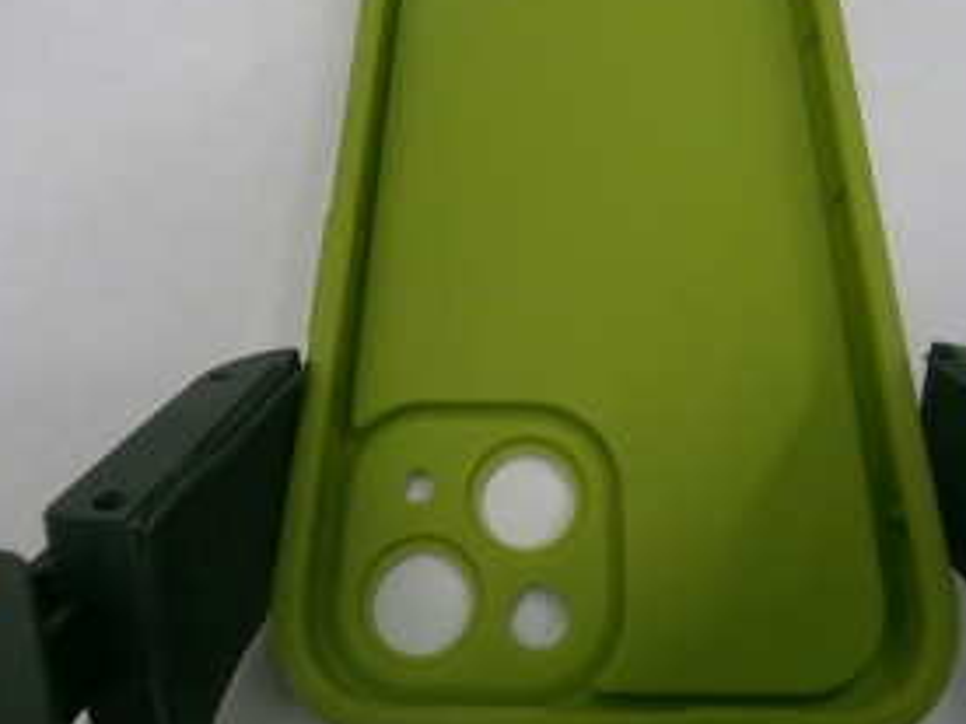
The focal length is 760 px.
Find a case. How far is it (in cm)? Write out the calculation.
Pixel: (614, 323)
Opposite edges: (313, 337), (901, 337)
Span in pixels = 901 - 313 = 588 px
Real span ≈ 7.0 cm
Distance from the camera = focal length · real span / span in pixels = 760 · 7.0 / 588 = 9.0 cm
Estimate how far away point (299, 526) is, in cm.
8.2
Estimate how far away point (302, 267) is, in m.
0.114
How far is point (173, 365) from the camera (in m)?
0.108
